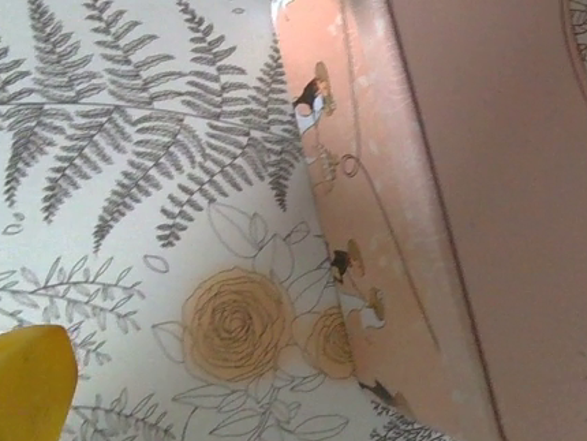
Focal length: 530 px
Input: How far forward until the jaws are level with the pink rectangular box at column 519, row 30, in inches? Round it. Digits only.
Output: 3
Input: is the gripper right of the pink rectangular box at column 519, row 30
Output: No.
